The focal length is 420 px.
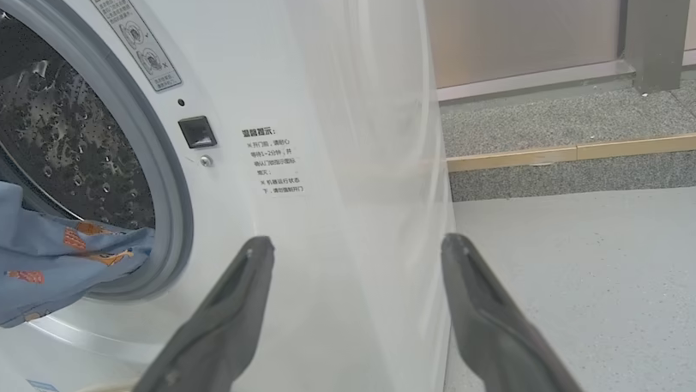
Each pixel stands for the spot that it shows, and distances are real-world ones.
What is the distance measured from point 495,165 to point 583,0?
0.496 meters

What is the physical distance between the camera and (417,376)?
442mm

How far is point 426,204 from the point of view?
52.1cm

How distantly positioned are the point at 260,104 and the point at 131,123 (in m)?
0.117

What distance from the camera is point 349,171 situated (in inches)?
11.59

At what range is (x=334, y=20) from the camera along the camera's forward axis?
280 mm

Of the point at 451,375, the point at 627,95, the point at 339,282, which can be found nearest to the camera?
the point at 339,282

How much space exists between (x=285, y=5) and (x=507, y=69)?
104.6cm

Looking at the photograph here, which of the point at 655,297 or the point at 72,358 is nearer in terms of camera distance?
the point at 72,358

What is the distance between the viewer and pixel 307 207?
0.286 meters

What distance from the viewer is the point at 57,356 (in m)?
0.547

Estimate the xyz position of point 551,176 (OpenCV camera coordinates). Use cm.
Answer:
(43.8, -4.3, 89.9)

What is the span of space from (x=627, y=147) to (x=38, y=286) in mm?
959

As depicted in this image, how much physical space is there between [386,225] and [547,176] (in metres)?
0.672

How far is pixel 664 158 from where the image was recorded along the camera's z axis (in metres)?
0.817

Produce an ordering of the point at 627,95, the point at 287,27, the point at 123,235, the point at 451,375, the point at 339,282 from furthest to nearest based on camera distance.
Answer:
the point at 627,95 > the point at 451,375 > the point at 123,235 > the point at 339,282 > the point at 287,27

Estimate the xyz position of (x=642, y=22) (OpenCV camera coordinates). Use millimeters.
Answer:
(670, -395, 921)

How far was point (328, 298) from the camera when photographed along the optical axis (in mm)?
330

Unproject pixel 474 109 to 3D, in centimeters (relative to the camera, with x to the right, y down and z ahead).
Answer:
(33.4, -23.1, 110.9)

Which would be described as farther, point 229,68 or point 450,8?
point 450,8

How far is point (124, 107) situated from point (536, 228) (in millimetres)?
776

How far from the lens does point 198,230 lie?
36.1 cm
